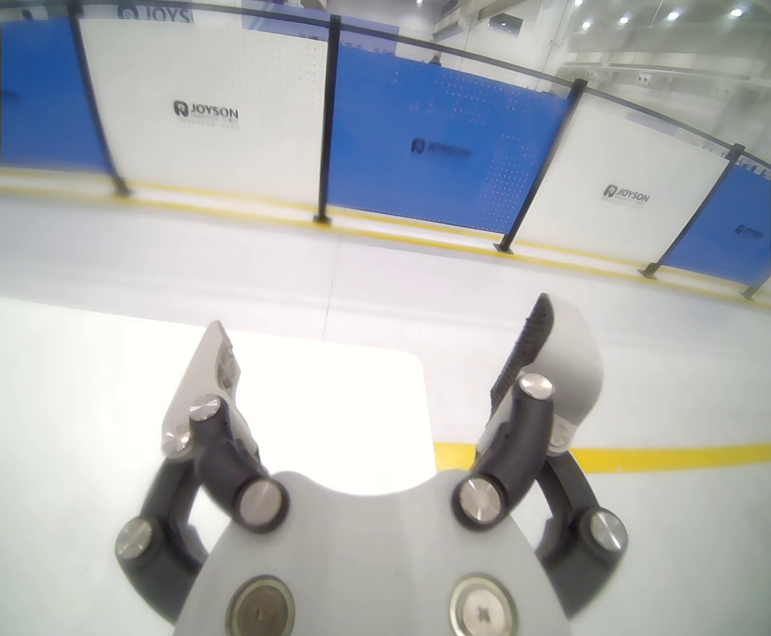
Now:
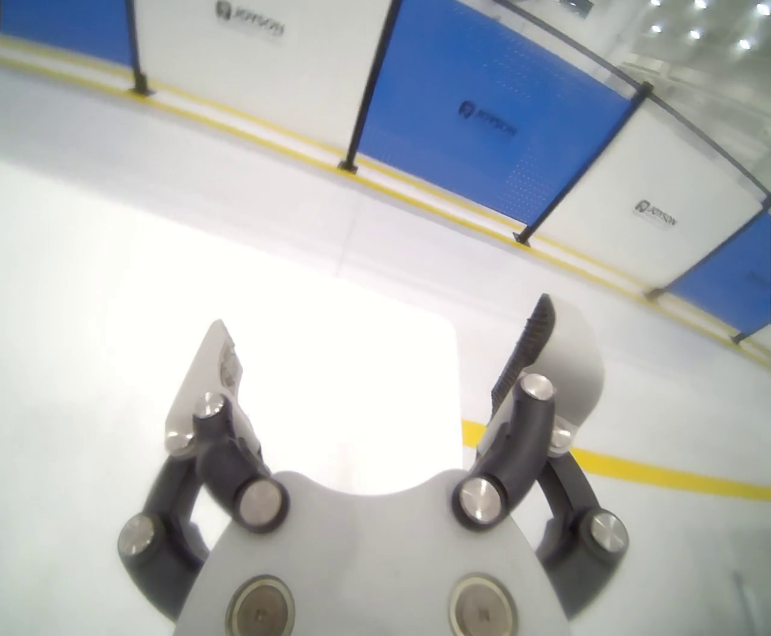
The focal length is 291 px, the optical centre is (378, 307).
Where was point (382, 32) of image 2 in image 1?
[326, 97]
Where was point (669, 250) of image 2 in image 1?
[651, 224]
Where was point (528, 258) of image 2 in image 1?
[514, 265]
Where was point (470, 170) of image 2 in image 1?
[437, 197]
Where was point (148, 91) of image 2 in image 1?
[128, 192]
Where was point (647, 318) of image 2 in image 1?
[648, 295]
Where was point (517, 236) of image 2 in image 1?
[497, 246]
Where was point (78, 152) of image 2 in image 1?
[69, 260]
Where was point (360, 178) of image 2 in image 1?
[336, 228]
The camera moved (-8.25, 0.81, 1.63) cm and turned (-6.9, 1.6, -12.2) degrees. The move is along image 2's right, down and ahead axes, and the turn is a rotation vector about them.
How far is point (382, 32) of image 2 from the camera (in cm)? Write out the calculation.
Same point in image 1: (326, 97)
Lens distortion: too large to triangulate
Estimated depth ~ 147.4 cm
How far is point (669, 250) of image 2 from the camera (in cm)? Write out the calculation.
Same point in image 1: (651, 224)
Lens distortion: too large to triangulate
Estimated depth ~ 218.0 cm
